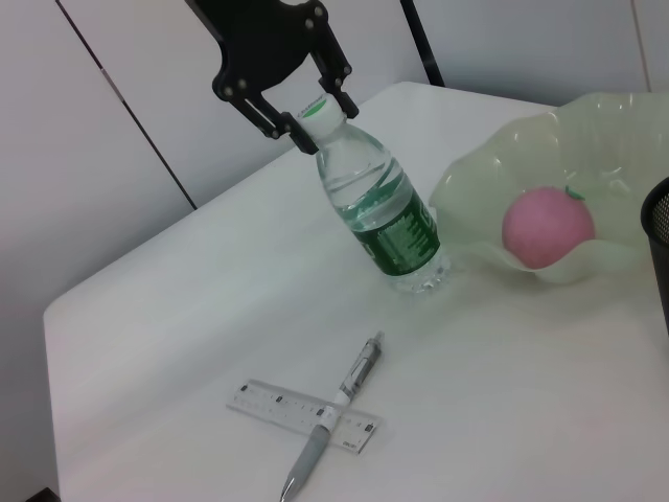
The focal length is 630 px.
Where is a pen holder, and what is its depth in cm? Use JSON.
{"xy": [649, 219], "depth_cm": 32.8}
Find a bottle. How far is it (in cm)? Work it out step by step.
Position in the image: (368, 187)
Edge pixels: (341, 218), (404, 173)
Size in pixels = sqrt((404 - 341)**2 + (218 - 173)**2) = 77 px
Physical size ~ 5.7 cm
Depth = focal length * physical size / size in pixels = 630 * 5.7 / 77 = 46.6 cm
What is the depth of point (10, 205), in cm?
78.2
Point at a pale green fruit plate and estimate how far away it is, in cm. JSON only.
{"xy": [600, 146], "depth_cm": 53.4}
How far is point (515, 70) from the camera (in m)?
0.740
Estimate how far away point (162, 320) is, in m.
0.665
